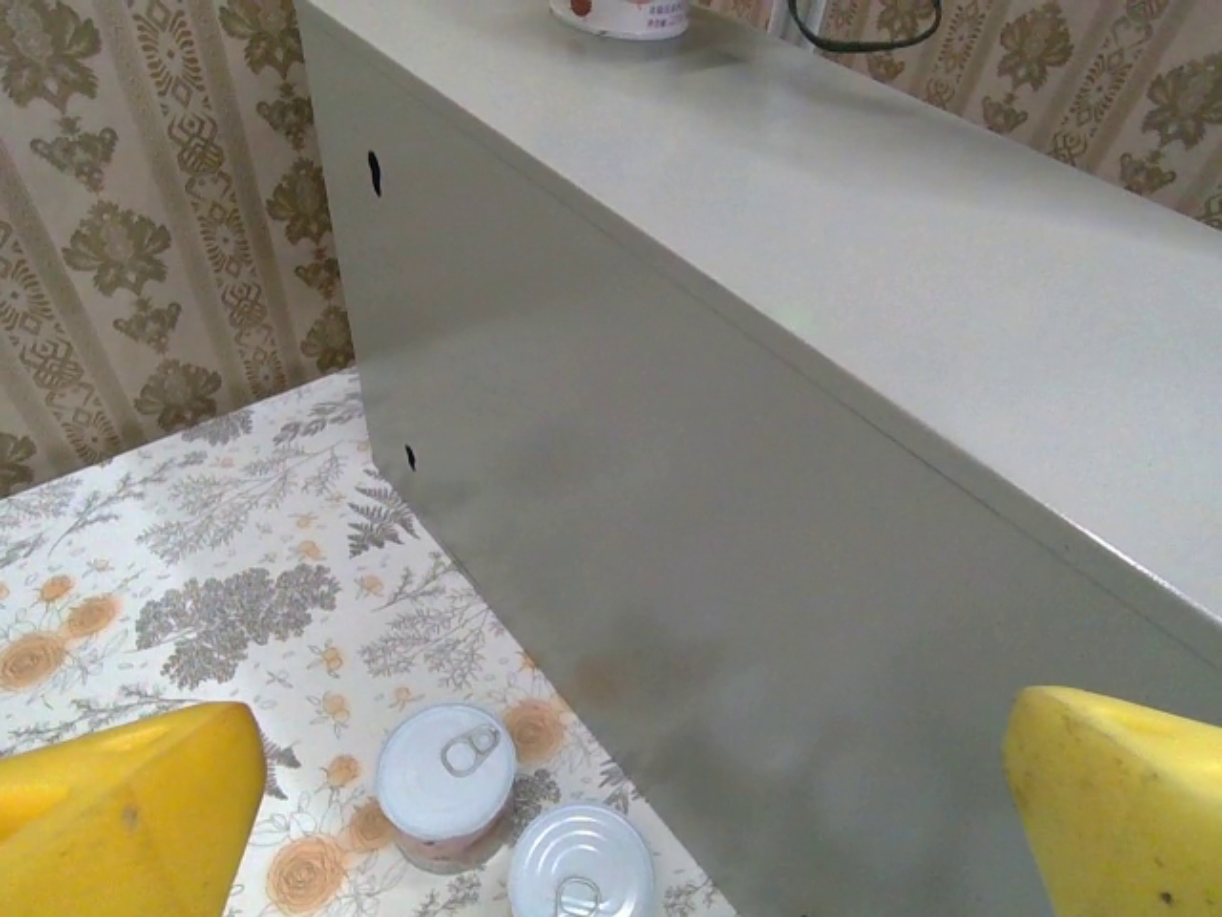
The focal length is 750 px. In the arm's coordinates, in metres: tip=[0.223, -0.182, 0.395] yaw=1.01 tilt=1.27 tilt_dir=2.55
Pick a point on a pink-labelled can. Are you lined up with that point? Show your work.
Pink-labelled can: at (447, 765)
Spot straight below the gripper: (610, 824)
Error right in the picture ≈ -0.064 m
Error up in the picture ≈ 0.134 m
Picture right, in the arm's axes = (cos(yaw), sin(yaw)) = (cos(1.01), sin(1.01)) = (0.532, 0.847)
Picture up, in the arm's axes = (-sin(yaw), cos(yaw)) = (-0.847, 0.532)
Move = error right · picture right + error up · picture up = -0.064 · (0.532, 0.847) + 0.134 · (-0.847, 0.532) = (-0.148, 0.017) m
Target = tip + move = (0.223, -0.182) + (-0.148, 0.017) = (0.075, -0.165) m
Distance to move = √((-0.148)² + 0.017²) = 0.149 m
Lined up (within 0.02 m)? 0.149 ≥ 0.02, so no
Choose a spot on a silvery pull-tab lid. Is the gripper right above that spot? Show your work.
Silvery pull-tab lid: at (583, 864)
Spot straight below the gripper: (610, 824)
Error right in the picture ≈ 0.010 m, ignoring height (the point only appears left of the landing spot because of the viewpoint)
Error up in the picture ≈ 0.087 m, ignoring height (the point only appears below the landing spot because of the viewpoint)
Picture right, in the arm's axes = (cos(yaw), sin(yaw)) = (cos(1.01), sin(1.01)) = (0.532, 0.847)
Picture up, in the arm's axes = (-sin(yaw), cos(yaw)) = (-0.847, 0.532)
Move = error right · picture right + error up · picture up = 0.010 · (0.532, 0.847) + 0.087 · (-0.847, 0.532) = (-0.068, 0.055) m
Target = tip + move = (0.223, -0.182) + (-0.068, 0.055) = (0.155, -0.127) m
Distance to move = √((-0.068)² + 0.055²) = 0.087 m
Lined up (within 0.02 m)? 0.087 ≥ 0.02, so no
